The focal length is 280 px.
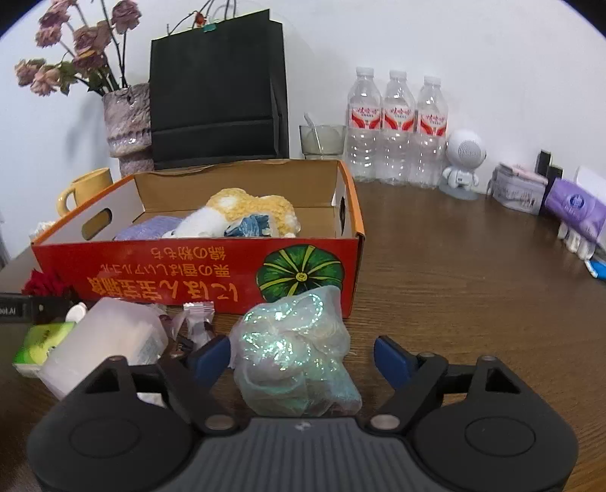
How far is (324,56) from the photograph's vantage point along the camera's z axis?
0.421 metres

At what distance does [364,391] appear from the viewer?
161 mm

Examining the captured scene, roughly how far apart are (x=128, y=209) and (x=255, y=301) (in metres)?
0.310

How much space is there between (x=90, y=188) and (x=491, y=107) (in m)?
0.822

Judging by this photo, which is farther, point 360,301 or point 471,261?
point 471,261

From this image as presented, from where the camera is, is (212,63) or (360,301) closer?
(360,301)

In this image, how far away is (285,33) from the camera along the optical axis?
39.8 cm

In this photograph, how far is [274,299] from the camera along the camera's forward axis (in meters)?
0.202

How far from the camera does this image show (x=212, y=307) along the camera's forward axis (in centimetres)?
20.6

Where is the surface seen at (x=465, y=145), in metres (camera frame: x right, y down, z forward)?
(0.292, -0.231, 0.413)

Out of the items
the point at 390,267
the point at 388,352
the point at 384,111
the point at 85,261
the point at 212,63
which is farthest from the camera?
the point at 384,111

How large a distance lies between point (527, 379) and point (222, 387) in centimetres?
21.9

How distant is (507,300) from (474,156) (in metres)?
0.330

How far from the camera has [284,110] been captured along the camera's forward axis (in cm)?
46.6

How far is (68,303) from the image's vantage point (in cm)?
20.0

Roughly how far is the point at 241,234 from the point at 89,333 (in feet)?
0.489

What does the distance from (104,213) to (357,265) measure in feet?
1.141

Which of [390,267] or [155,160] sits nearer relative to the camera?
[390,267]

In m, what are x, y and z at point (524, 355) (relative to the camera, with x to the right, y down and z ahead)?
(0.176, 0.066, 0.168)

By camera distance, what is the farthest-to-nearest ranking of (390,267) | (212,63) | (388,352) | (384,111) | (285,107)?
(285,107) > (384,111) > (212,63) > (390,267) > (388,352)

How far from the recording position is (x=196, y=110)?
412mm

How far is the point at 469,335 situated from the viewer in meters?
0.193

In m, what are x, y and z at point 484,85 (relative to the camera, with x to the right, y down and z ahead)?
(0.363, -0.378, 0.384)
